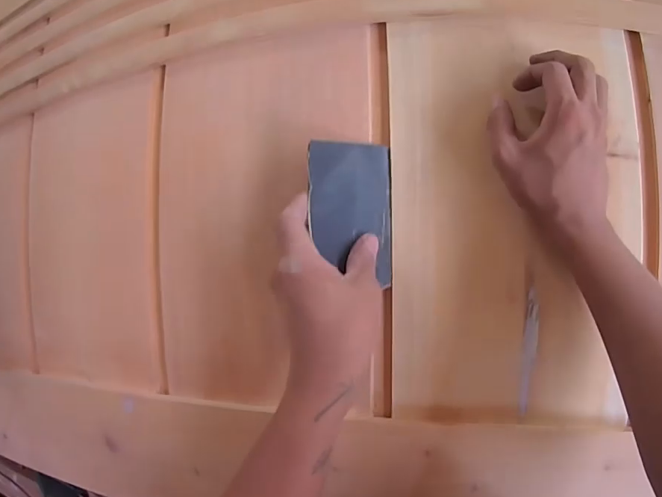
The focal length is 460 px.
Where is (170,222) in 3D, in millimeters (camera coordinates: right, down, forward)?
(-150, -28, 415)

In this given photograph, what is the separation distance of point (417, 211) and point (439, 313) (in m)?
0.081

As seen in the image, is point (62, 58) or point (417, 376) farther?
point (62, 58)

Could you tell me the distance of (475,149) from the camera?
0.338m

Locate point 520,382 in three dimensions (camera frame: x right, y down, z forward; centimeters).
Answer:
(14.8, 10.1, 32.6)

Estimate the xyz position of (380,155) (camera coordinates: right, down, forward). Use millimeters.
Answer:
(38, -73, 355)

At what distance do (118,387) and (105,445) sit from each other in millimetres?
77

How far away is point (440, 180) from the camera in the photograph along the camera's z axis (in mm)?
346

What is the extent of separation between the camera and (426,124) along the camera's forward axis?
0.348 meters

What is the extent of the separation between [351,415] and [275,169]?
21.6cm

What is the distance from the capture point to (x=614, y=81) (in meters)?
0.305

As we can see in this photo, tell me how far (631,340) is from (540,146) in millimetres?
136

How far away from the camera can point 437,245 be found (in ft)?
1.137

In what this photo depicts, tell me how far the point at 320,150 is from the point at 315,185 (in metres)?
0.027

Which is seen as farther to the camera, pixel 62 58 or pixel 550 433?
pixel 62 58

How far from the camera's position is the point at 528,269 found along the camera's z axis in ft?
1.075

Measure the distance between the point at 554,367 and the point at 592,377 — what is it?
0.034m

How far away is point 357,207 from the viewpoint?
0.345m

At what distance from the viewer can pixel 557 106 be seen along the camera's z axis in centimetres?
26.5

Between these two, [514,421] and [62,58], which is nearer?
[514,421]

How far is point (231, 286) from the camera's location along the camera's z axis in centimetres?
39.6
